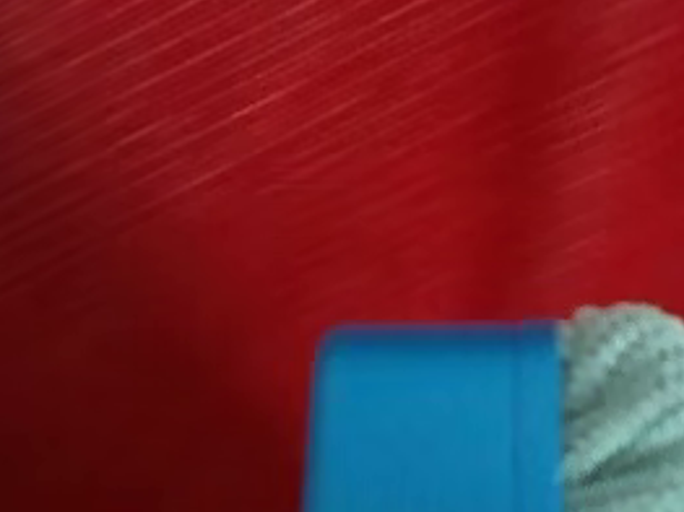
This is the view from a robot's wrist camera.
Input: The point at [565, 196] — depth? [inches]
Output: 6.9 in.
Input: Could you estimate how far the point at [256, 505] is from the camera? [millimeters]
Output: 186 mm.
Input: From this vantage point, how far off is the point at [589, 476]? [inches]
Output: 3.5 in.
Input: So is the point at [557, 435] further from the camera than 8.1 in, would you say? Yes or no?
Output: No.
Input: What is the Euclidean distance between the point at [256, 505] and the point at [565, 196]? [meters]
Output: 0.051 m.
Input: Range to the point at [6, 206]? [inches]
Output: 6.9 in.
